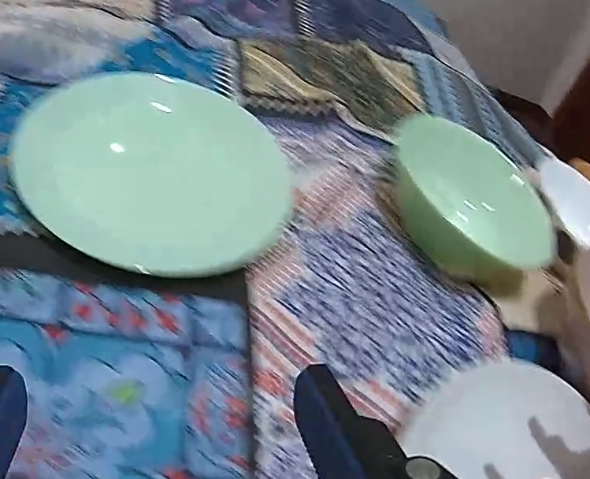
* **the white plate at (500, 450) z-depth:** 0.234m
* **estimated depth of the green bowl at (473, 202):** 0.380m
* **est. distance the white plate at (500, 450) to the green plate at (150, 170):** 0.276m
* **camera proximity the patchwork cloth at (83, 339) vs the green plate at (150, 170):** The patchwork cloth
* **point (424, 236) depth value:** 0.317m
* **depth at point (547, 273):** 0.376m
